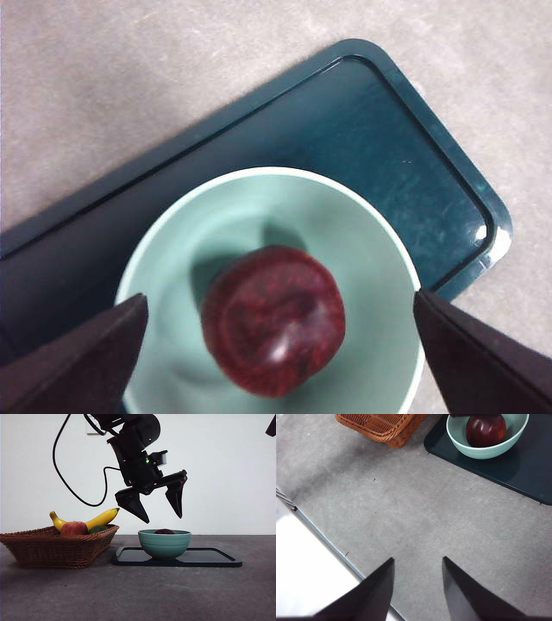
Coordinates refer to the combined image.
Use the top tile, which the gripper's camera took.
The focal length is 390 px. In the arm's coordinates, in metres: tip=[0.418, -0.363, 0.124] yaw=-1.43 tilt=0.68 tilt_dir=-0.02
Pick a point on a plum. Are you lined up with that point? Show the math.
Plum: at (274, 322)
Going straight down, the gripper lands at: (274, 308)
Error right in the image ≈ -0.001 m
Error up in the image ≈ -0.005 m
Image right, in the arm's axes = (cos(yaw), sin(yaw)) = (cos(-1.43), sin(-1.43)) = (0.140, -0.990)
Image up, in the arm's axes = (-sin(yaw), cos(yaw)) = (0.990, 0.140)
Move = error right * image right + error up * image up = -0.001 * (0.140, -0.990) + (-0.005) * (0.990, 0.140) = (-0.005, 0.000) m
New position = tip + move = (0.418, -0.363) + (-0.005, 0.000) = (0.413, -0.363) m
Length of the move = sqrt((-0.005)^2 + 0.000^2) = 0.005 m
Lined up (within 0.02 m)? 0.005 < 0.02, so yes
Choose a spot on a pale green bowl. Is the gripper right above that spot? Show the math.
Pale green bowl: at (362, 250)
Going straight down, the gripper lands at: (274, 308)
Error right in the image ≈ 0.042 m
Error up in the image ≈ 0.026 m
Image right, in the arm's axes = (cos(yaw), sin(yaw)) = (cos(-1.43), sin(-1.43)) = (0.140, -0.990)
Image up, in the arm's axes = (-sin(yaw), cos(yaw)) = (0.990, 0.140)
Move = error right * image right + error up * image up = 0.042 * (0.140, -0.990) + 0.026 * (0.990, 0.140) = (0.032, -0.038) m
New position = tip + move = (0.418, -0.363) + (0.032, -0.038) = (0.450, -0.401) m
Length of the move = sqrt(0.032^2 + (-0.038)^2) = 0.050 m
Lined up (within 0.02 m)? 0.050 >= 0.02, so no
